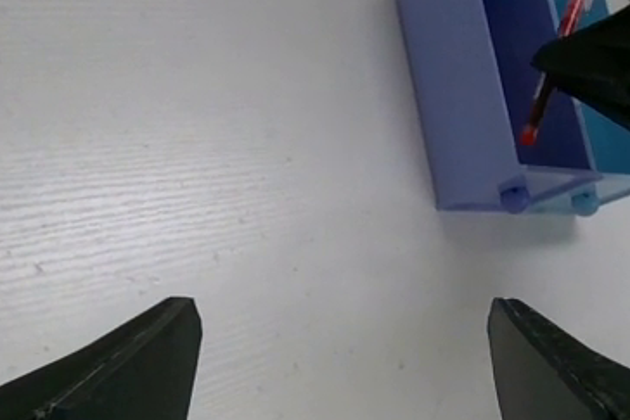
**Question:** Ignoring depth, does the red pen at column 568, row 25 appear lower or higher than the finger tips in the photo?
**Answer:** Higher

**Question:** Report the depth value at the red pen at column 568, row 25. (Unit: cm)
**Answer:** 39.5 centimetres

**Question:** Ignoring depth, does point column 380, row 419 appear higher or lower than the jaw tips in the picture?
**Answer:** Lower

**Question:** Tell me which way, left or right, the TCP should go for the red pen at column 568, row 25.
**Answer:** Right

